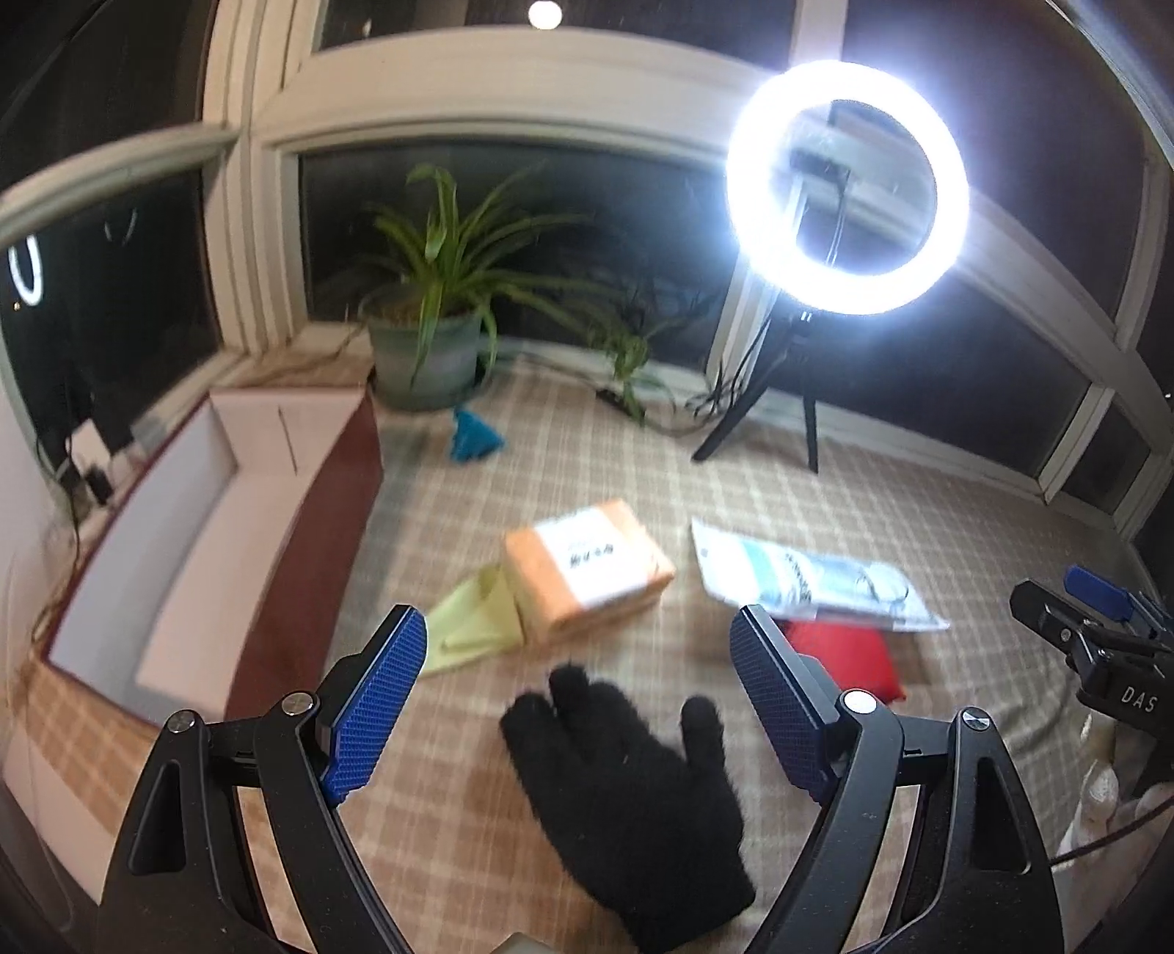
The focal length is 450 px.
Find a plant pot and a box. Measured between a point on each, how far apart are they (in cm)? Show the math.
Plant pot: at (446, 379), depth ~ 47.8 cm
Box: at (580, 571), depth ~ 30.6 cm
Gap across the image ~ 23.2 cm
Depth gap = 47.8 - 30.6 = 17.2 cm
Total distance = sqrt(gap across the image**2 + depth gap**2) = sqrt(23.2**2 + 17.2**2) = 28.9 cm
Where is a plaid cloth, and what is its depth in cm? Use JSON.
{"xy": [450, 842], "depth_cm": 19.4}
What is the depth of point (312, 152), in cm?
41.0
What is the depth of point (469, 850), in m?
0.192
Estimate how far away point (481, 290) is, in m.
0.448
